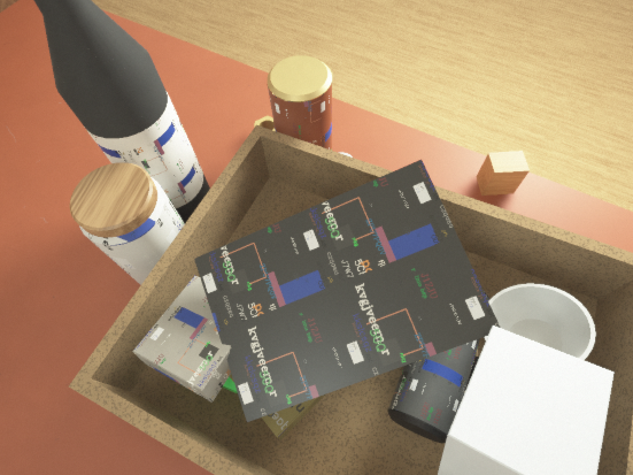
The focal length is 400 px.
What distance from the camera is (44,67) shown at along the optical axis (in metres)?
0.608

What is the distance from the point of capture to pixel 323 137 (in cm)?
44.4

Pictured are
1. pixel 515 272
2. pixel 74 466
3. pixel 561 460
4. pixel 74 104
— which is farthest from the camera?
pixel 515 272

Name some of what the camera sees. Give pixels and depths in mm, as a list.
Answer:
- book (344,292): 299 mm
- jar (125,216): 316 mm
- block (502,173): 432 mm
- box (527,431): 223 mm

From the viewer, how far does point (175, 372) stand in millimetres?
300

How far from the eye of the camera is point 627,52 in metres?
1.827

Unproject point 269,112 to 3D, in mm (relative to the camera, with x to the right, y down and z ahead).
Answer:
(-65, -172, 545)

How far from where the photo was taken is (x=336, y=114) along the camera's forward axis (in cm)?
53.9

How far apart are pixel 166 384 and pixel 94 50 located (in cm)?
28.8

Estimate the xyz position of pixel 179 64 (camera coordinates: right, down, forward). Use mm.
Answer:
(-206, -260, 599)

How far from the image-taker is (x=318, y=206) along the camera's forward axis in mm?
312

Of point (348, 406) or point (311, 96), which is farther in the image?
point (311, 96)

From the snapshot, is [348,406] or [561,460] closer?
[561,460]

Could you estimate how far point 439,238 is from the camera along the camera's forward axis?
0.291 meters

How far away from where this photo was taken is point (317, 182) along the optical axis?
1.474 feet

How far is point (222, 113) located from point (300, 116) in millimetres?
189

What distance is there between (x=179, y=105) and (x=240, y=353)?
1.299 feet

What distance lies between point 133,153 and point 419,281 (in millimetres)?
264
